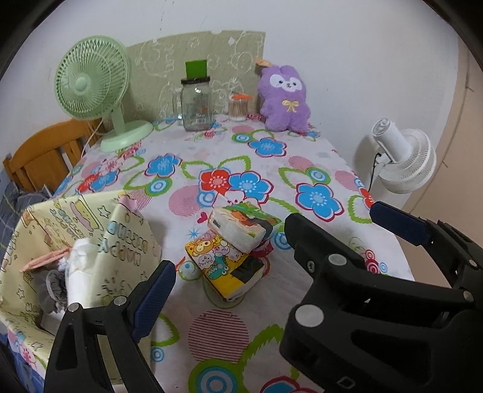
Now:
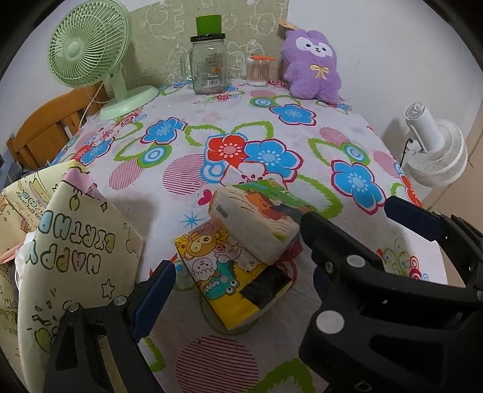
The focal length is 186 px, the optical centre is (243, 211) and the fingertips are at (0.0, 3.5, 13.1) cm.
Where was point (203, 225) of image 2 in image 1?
[204, 235]
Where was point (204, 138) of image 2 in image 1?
[197, 172]
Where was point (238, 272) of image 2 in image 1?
[228, 262]
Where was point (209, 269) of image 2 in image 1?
[209, 261]
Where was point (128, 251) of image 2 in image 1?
[153, 255]
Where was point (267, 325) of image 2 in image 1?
[251, 300]
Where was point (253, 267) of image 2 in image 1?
[238, 258]
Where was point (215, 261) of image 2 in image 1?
[213, 256]
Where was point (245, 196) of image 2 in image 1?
[231, 213]
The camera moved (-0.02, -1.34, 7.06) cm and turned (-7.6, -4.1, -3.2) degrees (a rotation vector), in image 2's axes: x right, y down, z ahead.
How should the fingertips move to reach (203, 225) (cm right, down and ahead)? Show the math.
In image 1: (204, 235)
Lens distortion: small
Corrected for the turn = (204, 235) rotated by (7.6, 4.1, 3.2) degrees = (217, 208)
Parallax in y = 208 - 225 = -17 px
Pixels from centre = 208 - 211 = -3 px
Depth = (focal length * move down - pixels from centre * move ahead) / parallax = (186 * (-1.34) - (-3) * 7.06) / (-17) = (-249.24 - (-21.18)) / (-17) = -228.06 / (-17) = 13.4 cm
Right of the camera = (x - centre x) * depth / focal length = (203 - 243) * 13.4 / 186 = -2.9 cm
Down from the camera = (y - centre y) * depth / focal length = (225 - 211) * 13.4 / 186 = 1.0 cm
Offset = (right, down, depth) - fingertips = (-2.9, 1.0, 13.4) - (0.0, 3.5, 13.1) = (-2.9, -2.5, 0.3) cm
Between the fingers? no
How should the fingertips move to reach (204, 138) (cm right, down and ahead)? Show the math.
In image 1: (197, 172)
Lens distortion: small
Corrected for the turn = (197, 172) rotated by (7.6, 4.1, 3.2) degrees = (212, 144)
Parallax in x = 212 - 204 = 8 px, too small to triangulate
Depth ~ 23.6 cm
Right of the camera ~ -5.3 cm
Down from the camera ~ -9.9 cm
Offset = (right, down, depth) - fingertips = (-5.3, -9.9, 23.6) - (0.0, 3.5, 13.1) = (-5.3, -13.4, 10.5) cm
Between the fingers? no
